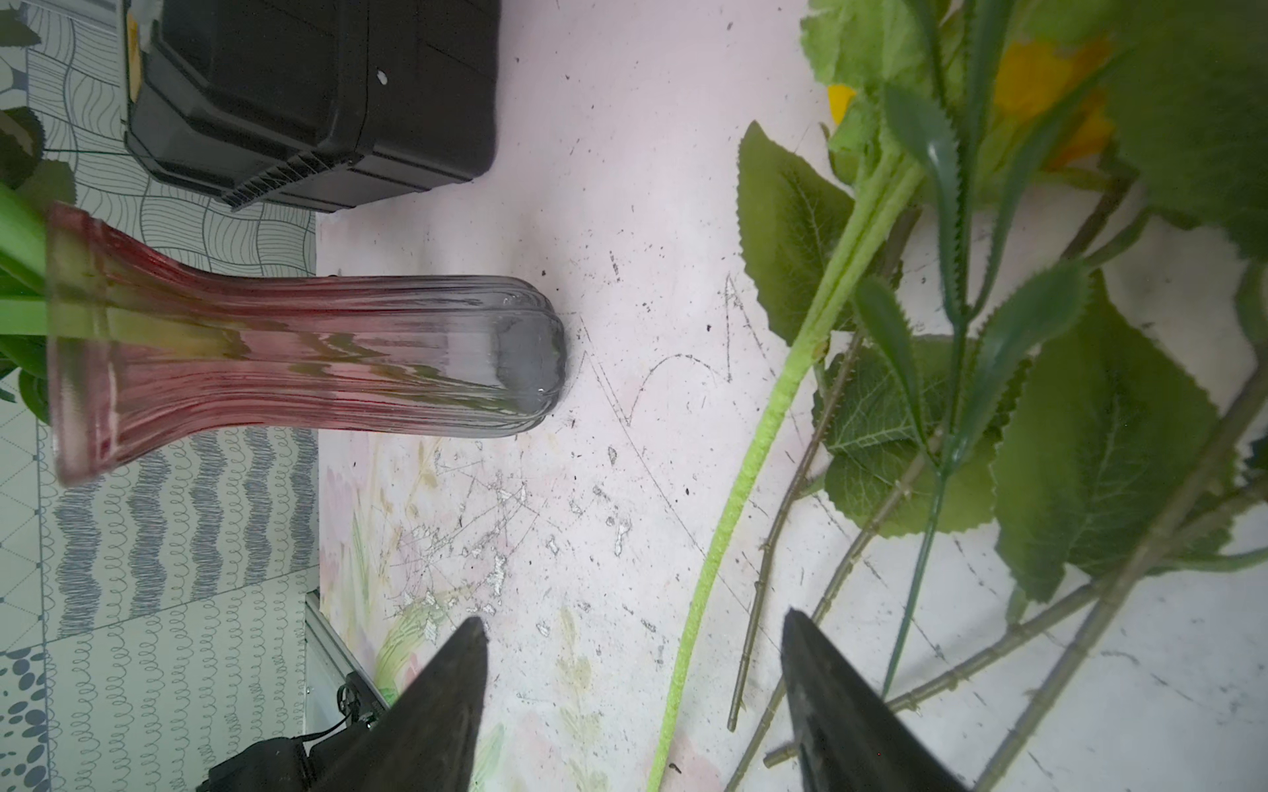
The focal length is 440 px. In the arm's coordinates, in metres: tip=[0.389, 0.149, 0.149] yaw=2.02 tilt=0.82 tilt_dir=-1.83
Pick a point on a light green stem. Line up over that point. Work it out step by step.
Light green stem: pixel (747, 466)
Where the gripper would land: (819, 516)
Error right in the image: about -0.009 m
Error up in the image: about 0.025 m
Image right, in the arm's axes = (cos(yaw), sin(yaw)) = (cos(2.02), sin(2.02)) = (-0.434, 0.901)
Image up, in the arm's axes = (-sin(yaw), cos(yaw)) = (-0.901, -0.434)
Move = error right * image right + error up * image up = -0.009 * (-0.434, 0.901) + 0.025 * (-0.901, -0.434) = (-0.019, -0.019) m
Target = tip + move = (0.389, 0.149) + (-0.019, -0.019) = (0.370, 0.130) m
Distance to move = sqrt((-0.019)^2 + (-0.019)^2) = 0.027 m
Lined up before the move (within 0.02 m)? 0.027 >= 0.02, so no
